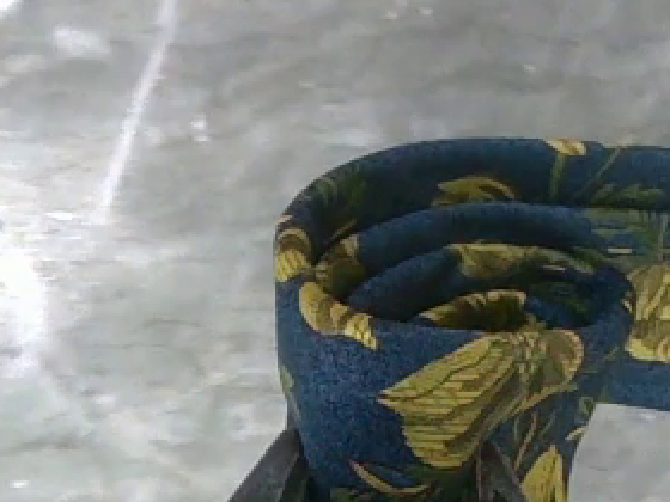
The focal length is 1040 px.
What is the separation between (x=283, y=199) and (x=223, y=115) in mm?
18

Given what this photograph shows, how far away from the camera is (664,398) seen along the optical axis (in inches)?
7.78

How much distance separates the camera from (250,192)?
188 millimetres

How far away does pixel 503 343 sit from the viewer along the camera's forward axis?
0.119m

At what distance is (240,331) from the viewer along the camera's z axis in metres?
0.198

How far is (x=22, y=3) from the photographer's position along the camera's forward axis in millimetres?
177

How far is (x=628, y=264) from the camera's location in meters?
0.184

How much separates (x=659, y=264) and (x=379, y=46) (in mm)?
64

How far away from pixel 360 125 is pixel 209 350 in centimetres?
5.2

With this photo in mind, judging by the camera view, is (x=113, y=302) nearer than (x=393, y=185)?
No

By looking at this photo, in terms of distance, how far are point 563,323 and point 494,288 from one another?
0.013 m

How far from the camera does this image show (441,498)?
11.4 centimetres

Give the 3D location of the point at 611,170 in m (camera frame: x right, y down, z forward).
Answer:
(0.050, -0.014, 0.183)

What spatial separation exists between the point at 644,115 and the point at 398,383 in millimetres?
94

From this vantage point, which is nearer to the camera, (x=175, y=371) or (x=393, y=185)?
(x=393, y=185)

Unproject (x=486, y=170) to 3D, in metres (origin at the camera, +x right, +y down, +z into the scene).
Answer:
(0.027, -0.014, 0.179)

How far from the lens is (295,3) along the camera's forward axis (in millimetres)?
177

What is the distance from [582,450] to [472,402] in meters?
0.100

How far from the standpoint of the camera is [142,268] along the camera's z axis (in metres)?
0.193

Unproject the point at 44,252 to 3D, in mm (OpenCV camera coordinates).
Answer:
(-51, 1, 191)

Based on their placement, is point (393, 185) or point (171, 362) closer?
point (393, 185)
